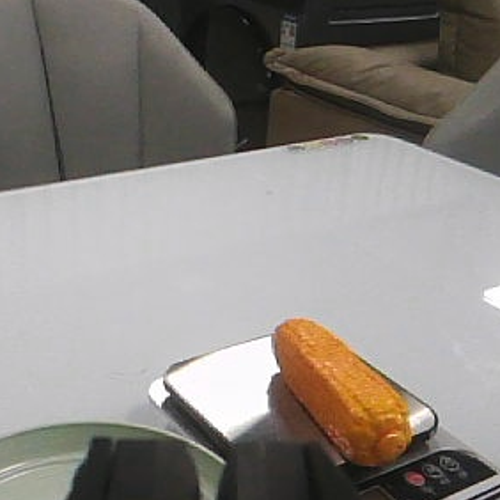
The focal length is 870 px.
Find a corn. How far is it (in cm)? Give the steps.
Position in the image: (357, 408)
Edges: (311, 413), (369, 366)
Span in the image = √((369 - 311)² + (413 - 366)²) = 75 px
Actual span ≈ 4.4 cm
Distance from the camera = focal length · actual span / span in the image = 870 · 4.4 / 75 = 51.0 cm
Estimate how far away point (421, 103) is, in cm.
179.1
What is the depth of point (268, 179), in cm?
104.0
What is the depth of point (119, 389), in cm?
62.7
